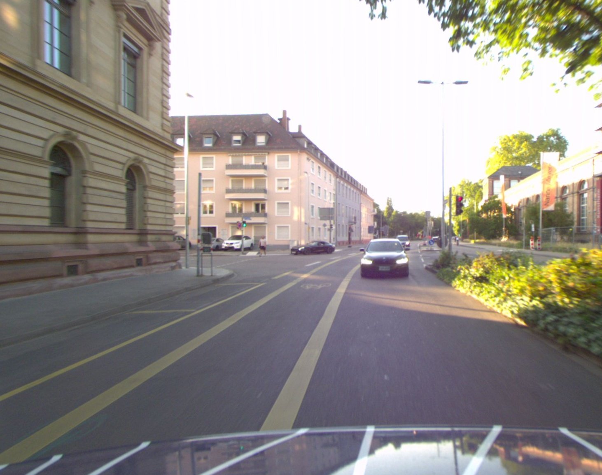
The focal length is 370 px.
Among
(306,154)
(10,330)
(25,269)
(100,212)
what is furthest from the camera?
(306,154)

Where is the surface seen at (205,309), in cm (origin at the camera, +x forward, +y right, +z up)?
(987, -220, -178)

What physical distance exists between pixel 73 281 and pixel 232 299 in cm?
481

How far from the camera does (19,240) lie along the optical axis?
10991 millimetres

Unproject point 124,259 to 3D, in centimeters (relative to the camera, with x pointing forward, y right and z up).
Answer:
(1503, -611, -80)

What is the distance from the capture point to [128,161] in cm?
1554

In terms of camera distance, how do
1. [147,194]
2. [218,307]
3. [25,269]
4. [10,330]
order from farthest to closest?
[147,194], [25,269], [218,307], [10,330]

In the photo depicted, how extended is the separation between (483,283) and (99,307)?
9534mm

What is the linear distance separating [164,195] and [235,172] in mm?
26002

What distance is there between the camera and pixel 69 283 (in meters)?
12.4

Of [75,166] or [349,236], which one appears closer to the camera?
[75,166]

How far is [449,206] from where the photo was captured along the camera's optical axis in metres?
14.7

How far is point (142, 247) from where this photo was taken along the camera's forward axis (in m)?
16.6

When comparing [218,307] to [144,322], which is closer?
[144,322]

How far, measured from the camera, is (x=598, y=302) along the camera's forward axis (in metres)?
4.67

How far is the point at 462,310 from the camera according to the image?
7.70 meters

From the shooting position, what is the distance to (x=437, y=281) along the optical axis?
12908mm

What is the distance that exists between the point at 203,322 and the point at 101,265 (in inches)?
273

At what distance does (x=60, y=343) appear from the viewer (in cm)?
748

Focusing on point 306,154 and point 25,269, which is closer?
point 25,269

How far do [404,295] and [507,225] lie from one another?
189ft

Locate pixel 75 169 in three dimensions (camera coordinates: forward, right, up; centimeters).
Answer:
(1330, -677, 212)

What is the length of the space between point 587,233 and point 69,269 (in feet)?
141
